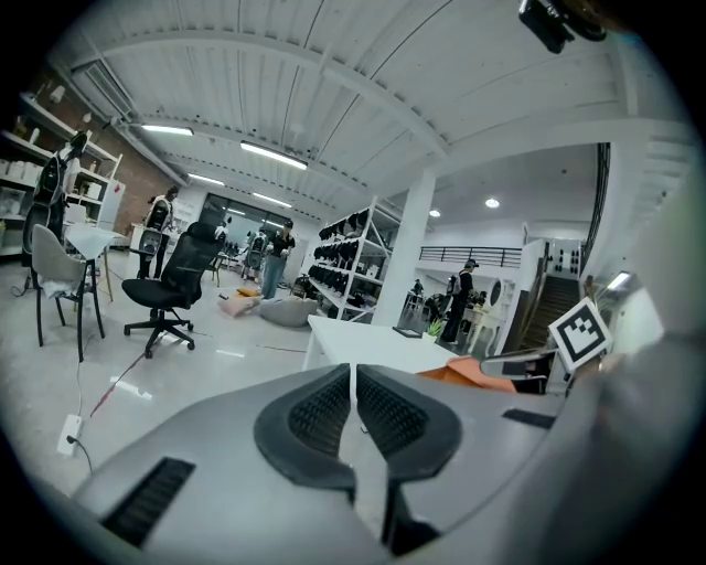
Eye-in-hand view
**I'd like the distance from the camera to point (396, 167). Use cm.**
Roughly 244.0 centimetres from the viewpoint.

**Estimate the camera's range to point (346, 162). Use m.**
Maybe 2.681 metres.

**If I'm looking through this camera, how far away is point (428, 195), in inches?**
Approximately 77.9 inches.

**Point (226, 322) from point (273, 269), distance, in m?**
Approximately 1.253 metres.

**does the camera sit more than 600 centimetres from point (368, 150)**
No.

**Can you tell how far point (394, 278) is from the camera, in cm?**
Point (394, 278) sits about 202.4 centimetres away.

